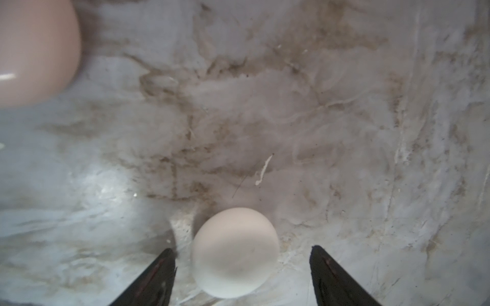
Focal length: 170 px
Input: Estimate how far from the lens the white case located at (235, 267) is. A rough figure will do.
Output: 9 centimetres
